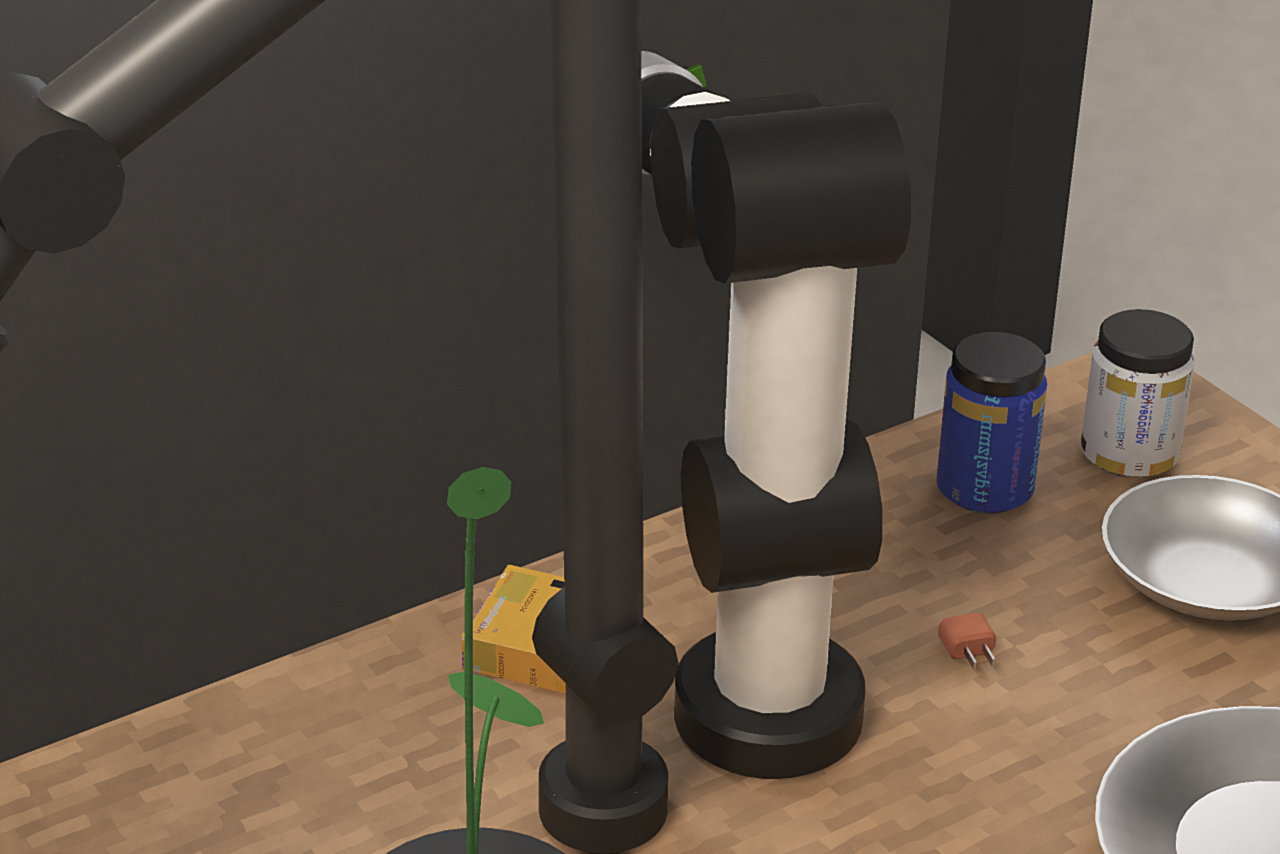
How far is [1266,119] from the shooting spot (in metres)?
4.020

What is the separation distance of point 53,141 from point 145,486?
0.816 meters

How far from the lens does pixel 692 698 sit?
1629 mm

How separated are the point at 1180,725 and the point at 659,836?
333 millimetres

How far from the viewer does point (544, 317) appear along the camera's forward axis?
2.065 m

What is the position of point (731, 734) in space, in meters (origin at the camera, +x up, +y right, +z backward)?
(-0.187, 0.056, -1.605)

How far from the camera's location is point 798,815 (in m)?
1.594

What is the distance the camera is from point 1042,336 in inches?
134.97

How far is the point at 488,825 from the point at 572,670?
0.141 metres

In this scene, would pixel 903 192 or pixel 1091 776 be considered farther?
pixel 1091 776

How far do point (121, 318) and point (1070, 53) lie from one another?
1.659m

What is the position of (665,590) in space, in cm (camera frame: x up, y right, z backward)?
(-11.0, 1.7, -177.6)

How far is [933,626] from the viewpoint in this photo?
68.81 inches

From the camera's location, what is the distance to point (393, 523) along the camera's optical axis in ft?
6.827

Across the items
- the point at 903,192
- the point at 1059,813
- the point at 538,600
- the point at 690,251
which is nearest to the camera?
the point at 903,192

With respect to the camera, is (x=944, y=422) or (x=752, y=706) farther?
(x=944, y=422)

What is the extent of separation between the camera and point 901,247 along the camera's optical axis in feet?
4.718
